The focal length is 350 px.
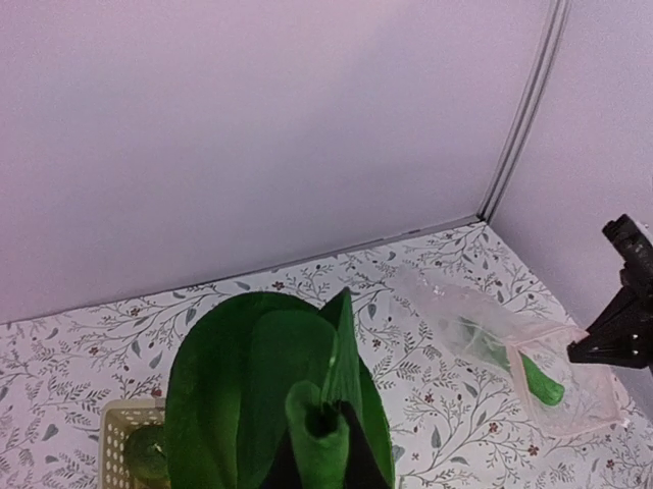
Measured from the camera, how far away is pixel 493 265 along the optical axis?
641mm

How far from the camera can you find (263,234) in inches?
21.81

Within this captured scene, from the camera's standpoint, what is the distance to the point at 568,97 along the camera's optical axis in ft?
1.700

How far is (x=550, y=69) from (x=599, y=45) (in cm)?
12.2

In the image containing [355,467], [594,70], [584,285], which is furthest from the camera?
[584,285]

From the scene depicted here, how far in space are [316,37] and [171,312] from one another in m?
0.442

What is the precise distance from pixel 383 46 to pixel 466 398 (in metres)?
0.507

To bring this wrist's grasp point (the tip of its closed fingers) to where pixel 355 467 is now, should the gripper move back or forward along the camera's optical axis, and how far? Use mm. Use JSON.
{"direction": "back", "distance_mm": 33}

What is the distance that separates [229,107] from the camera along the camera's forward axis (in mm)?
397

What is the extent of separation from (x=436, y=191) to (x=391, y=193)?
115 millimetres

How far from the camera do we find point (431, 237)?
0.684 metres

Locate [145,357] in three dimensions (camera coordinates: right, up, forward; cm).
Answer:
(-25.4, -16.7, 43.3)

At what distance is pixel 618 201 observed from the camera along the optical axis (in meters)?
0.471

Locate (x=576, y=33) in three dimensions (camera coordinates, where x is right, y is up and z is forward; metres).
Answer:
(0.477, 0.390, 0.453)

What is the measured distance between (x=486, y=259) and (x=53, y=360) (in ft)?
2.599

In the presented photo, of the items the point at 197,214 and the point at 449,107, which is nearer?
the point at 197,214

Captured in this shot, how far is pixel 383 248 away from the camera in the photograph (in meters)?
0.646

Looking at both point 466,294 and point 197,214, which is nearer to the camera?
point 197,214

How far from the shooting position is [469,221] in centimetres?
75.9

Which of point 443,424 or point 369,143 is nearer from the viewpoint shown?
point 443,424

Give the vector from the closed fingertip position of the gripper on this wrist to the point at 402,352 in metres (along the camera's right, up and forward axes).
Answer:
(0.116, -0.115, 0.391)

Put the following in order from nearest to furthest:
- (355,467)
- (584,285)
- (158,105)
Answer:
(355,467)
(158,105)
(584,285)

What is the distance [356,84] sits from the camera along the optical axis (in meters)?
0.447

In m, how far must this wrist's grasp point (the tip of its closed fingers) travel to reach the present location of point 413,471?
0.367

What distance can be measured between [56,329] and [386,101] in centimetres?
63.0

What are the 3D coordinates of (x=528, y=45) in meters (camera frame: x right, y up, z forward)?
(0.387, 0.369, 0.509)

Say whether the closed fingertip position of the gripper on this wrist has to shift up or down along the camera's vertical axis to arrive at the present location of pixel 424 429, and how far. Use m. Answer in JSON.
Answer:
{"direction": "down", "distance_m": 0.197}
